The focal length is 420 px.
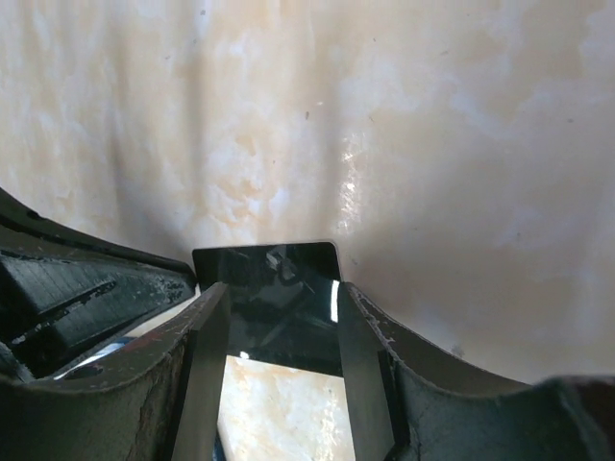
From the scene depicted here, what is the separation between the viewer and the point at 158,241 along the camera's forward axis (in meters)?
0.219

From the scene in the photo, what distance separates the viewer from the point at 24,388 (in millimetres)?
38

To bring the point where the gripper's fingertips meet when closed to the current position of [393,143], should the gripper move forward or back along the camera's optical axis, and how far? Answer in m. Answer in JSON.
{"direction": "back", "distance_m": 0.019}

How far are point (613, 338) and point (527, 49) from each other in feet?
0.247

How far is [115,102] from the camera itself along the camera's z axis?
0.217 metres

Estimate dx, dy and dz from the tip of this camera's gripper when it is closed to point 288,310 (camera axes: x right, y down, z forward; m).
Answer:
(0.001, 0.011, 0.022)

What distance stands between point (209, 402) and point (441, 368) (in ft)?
0.209

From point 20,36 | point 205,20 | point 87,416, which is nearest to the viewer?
point 87,416

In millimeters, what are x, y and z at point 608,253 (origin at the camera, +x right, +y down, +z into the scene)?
(73, 6, 102)

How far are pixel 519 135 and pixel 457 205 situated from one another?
2.4cm

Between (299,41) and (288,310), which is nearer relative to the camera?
(299,41)

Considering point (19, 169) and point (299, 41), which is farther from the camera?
point (19, 169)

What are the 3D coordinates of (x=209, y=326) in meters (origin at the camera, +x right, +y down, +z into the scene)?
(-0.025, 0.025, 0.107)

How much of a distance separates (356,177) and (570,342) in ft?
0.253

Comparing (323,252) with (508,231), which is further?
(323,252)

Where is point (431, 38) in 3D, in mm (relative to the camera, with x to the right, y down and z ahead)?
(34, -53, 116)

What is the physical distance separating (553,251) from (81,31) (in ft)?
0.817

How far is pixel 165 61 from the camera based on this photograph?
0.186m

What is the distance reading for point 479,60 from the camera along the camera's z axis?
110mm

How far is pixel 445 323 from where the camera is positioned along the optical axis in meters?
0.131

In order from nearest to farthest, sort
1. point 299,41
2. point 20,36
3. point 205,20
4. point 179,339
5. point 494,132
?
1. point 179,339
2. point 494,132
3. point 299,41
4. point 205,20
5. point 20,36

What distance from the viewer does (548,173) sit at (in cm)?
10.6

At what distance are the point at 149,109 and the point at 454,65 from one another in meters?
0.146

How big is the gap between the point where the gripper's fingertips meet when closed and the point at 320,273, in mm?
17

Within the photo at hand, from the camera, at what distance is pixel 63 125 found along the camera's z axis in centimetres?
25.7

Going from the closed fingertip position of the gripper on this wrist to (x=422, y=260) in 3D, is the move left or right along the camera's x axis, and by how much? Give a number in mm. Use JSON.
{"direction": "right", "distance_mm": 45}

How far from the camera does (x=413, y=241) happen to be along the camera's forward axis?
0.132 metres
